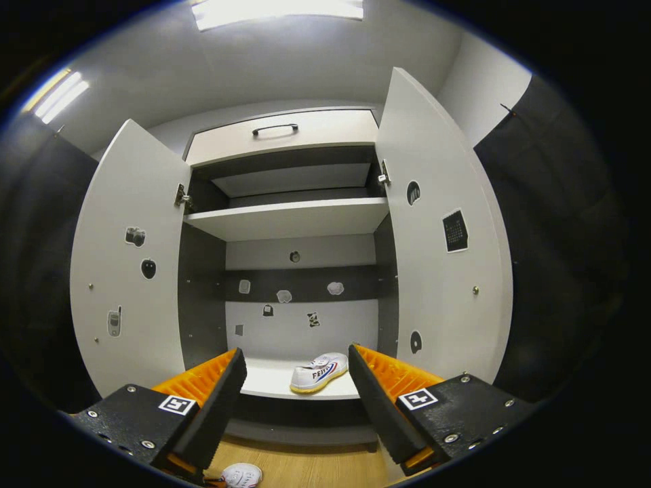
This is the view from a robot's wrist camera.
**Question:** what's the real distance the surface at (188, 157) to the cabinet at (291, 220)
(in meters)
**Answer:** 0.39

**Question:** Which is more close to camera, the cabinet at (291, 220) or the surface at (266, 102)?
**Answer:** cabinet at (291, 220)

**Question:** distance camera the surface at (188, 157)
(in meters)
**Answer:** 0.51

